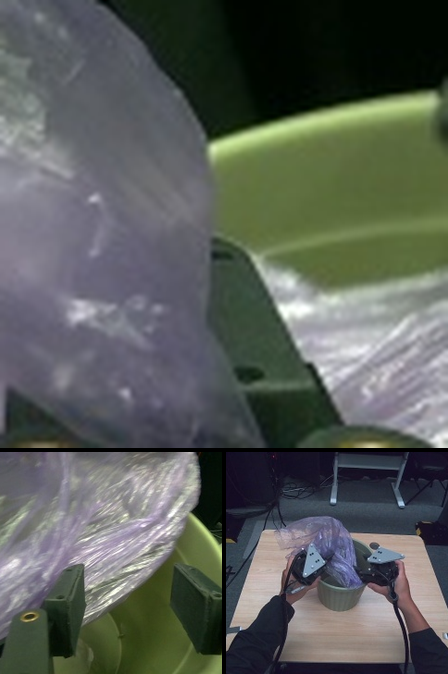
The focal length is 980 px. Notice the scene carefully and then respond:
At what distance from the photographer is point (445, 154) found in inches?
9.59

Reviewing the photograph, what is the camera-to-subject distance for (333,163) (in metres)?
0.248

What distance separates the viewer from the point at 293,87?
153.0 cm

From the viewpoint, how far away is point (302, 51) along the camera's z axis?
1478 millimetres

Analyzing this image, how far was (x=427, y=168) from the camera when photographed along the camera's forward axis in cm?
24.6

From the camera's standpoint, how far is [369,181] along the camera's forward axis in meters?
0.249

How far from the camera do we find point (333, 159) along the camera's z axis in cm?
24.8

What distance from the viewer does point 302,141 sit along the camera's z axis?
248mm

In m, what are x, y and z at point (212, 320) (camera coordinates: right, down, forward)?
(-0.001, 0.010, 0.099)

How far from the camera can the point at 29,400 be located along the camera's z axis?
86 millimetres
